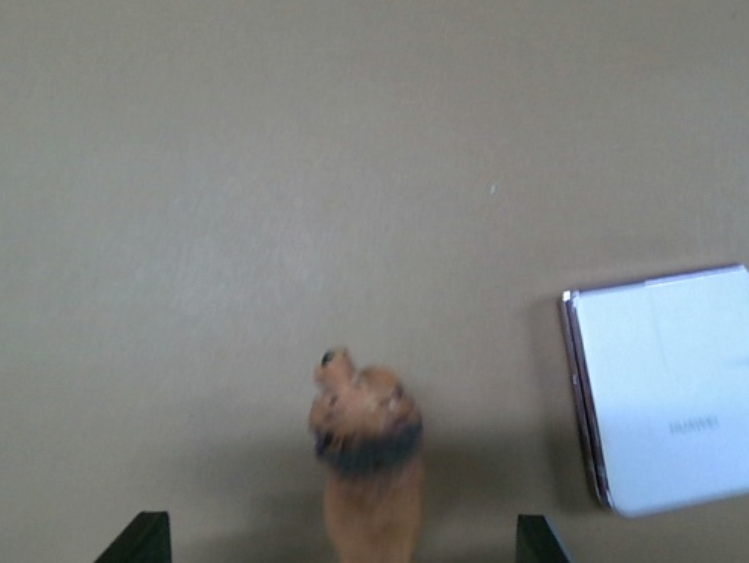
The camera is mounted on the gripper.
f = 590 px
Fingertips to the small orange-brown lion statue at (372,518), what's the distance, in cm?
0.9

